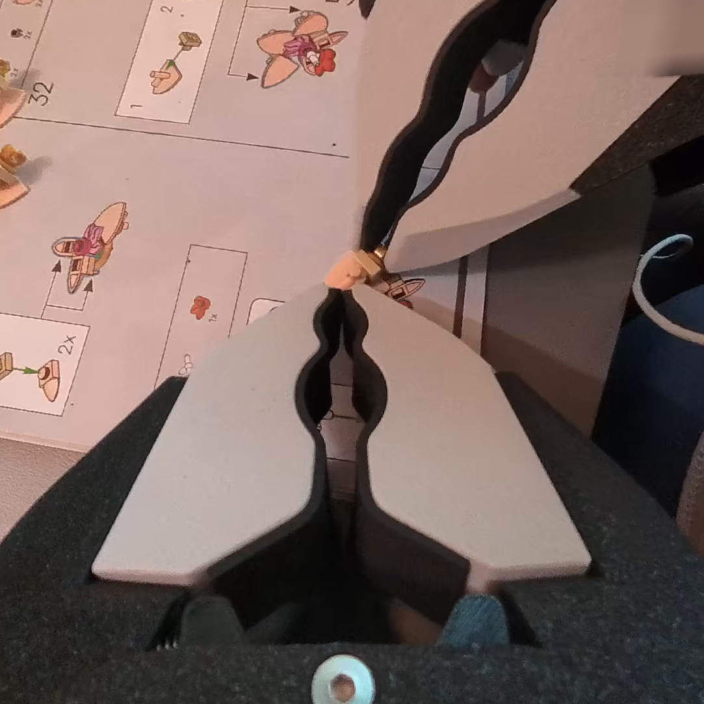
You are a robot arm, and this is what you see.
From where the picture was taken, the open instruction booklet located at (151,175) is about 16.0 cm away.
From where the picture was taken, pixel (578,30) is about 9.5 cm away.
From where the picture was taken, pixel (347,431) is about 14.1 cm away.
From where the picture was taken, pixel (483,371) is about 9.8 cm away.
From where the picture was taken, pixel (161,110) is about 16.5 cm away.
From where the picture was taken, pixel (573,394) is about 14.3 cm away.
